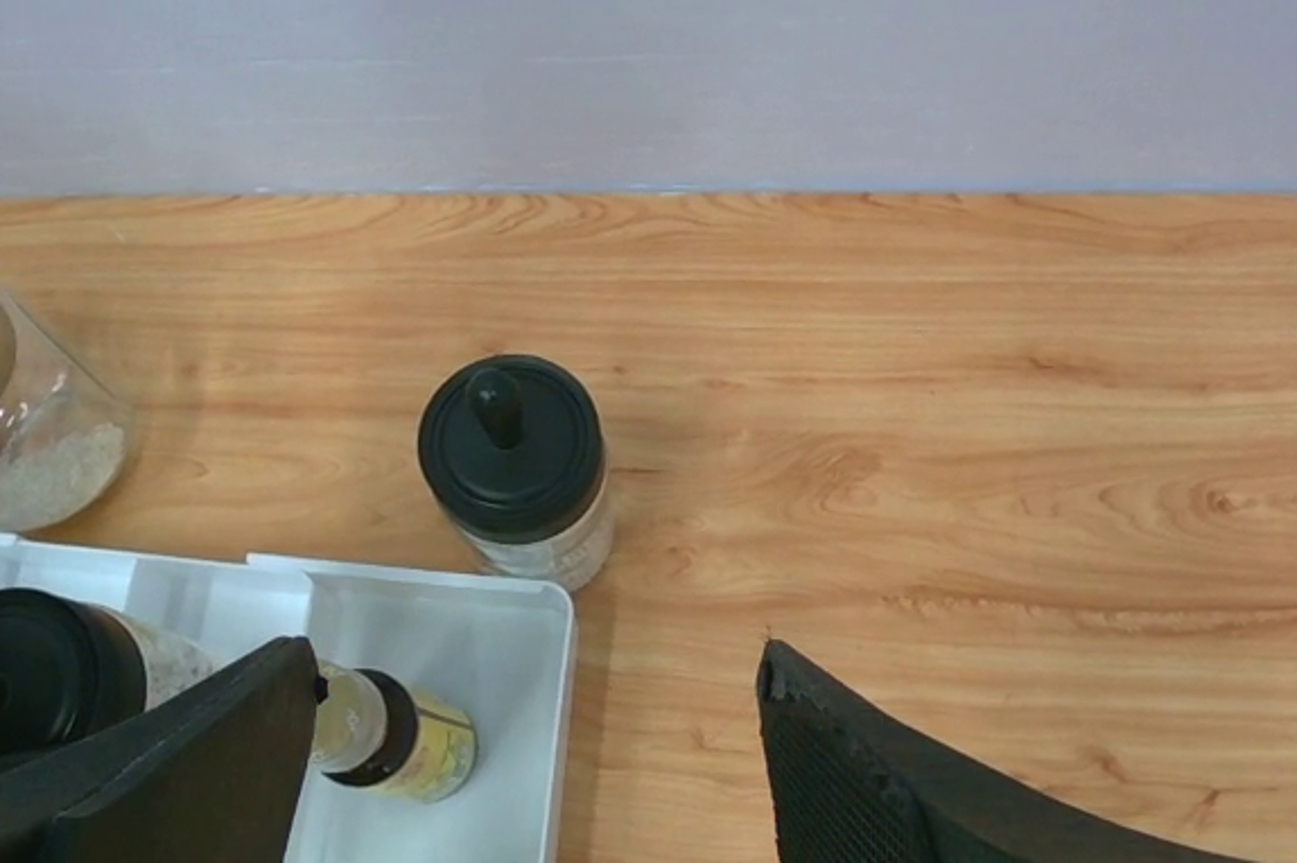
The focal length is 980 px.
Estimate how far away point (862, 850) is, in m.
0.09
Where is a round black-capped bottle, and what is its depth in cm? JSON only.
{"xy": [511, 419], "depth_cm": 30.1}
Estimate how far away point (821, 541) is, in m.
0.42
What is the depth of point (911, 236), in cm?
45.4
